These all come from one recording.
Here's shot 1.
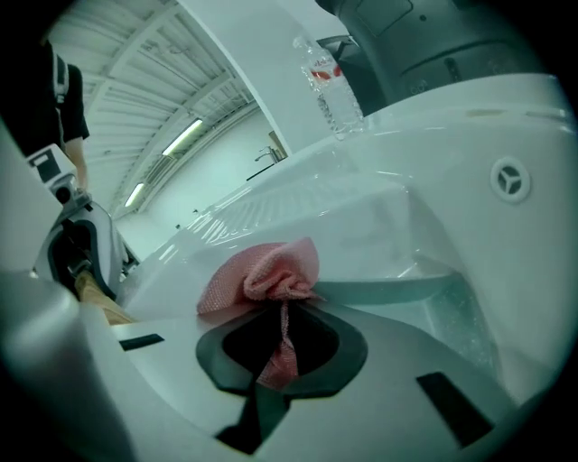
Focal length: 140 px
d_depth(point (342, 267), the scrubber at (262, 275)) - 4.9 cm
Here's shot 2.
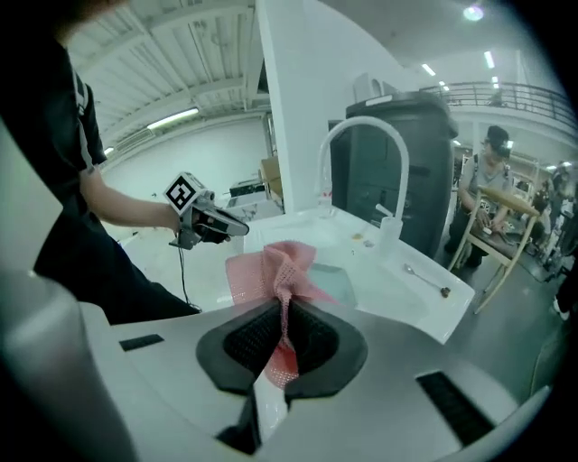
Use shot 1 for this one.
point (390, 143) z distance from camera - 12.4 cm
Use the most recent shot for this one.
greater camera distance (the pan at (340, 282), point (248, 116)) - point (248, 116)
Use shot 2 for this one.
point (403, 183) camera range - 24.0 cm
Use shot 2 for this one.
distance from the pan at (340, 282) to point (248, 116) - 415.4 cm
